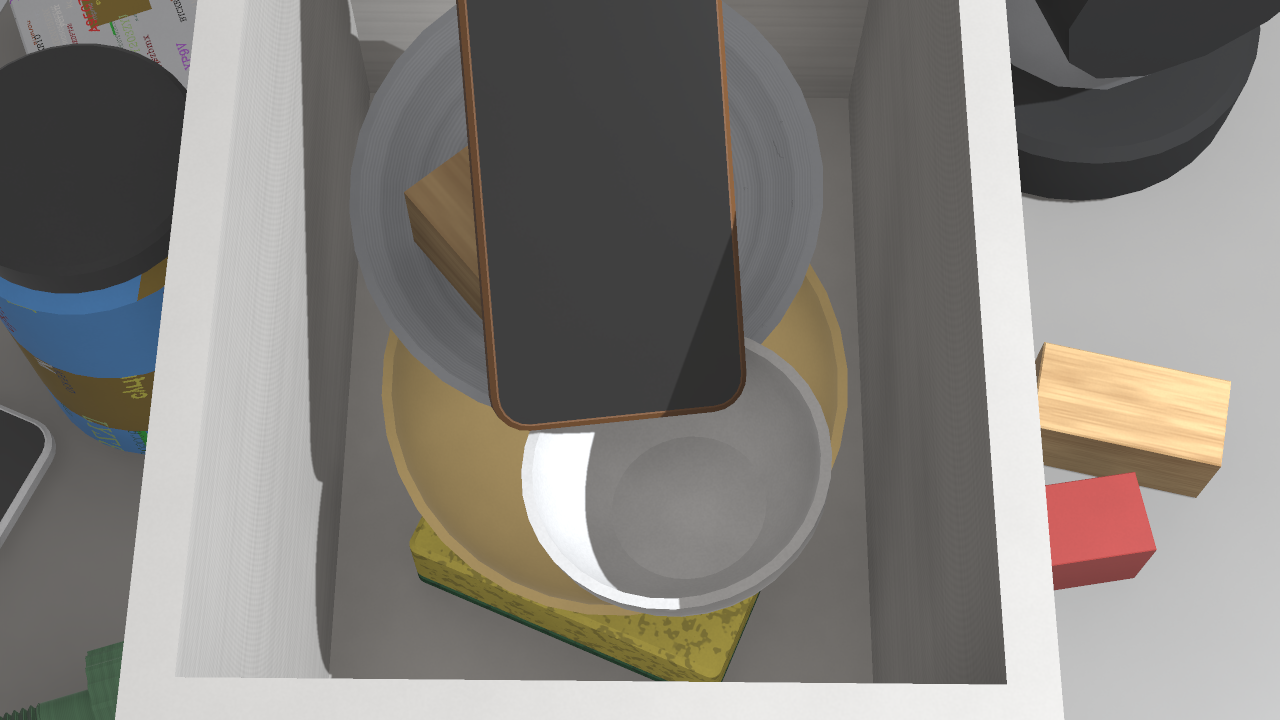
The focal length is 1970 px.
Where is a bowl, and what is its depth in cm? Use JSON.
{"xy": [685, 496], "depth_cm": 55.8}
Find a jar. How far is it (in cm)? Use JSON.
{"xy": [89, 226], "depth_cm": 55.3}
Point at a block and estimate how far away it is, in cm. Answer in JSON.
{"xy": [1130, 419], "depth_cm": 64.8}
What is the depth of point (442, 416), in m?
0.619
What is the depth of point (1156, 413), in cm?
64.9
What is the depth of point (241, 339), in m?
0.487
